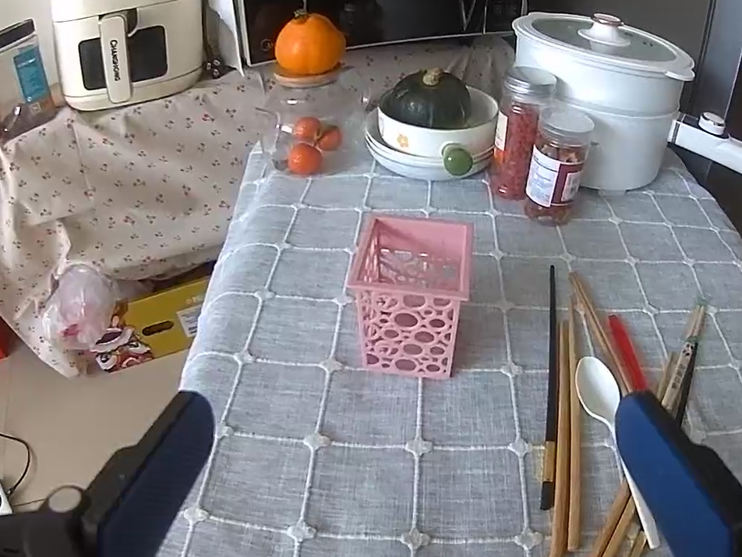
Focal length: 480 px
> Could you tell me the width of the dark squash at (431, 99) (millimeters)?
106 millimeters
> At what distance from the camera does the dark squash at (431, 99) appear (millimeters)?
534 millimeters
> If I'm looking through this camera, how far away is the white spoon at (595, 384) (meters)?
0.351 meters
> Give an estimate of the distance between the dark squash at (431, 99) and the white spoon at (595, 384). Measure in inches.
14.2 inches
